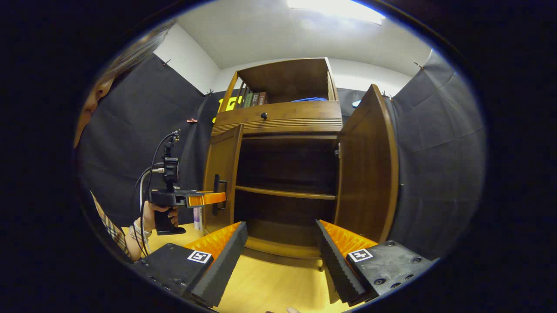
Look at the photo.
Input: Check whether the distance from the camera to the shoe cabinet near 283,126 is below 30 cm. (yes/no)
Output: no
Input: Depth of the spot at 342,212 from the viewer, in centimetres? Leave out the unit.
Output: 31.8
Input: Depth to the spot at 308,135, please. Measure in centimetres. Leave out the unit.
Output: 45.4
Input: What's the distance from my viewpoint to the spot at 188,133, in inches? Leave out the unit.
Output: 41.7
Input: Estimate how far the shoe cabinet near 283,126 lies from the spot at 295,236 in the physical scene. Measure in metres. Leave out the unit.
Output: 0.567
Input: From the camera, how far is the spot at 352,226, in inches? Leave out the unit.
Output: 8.8
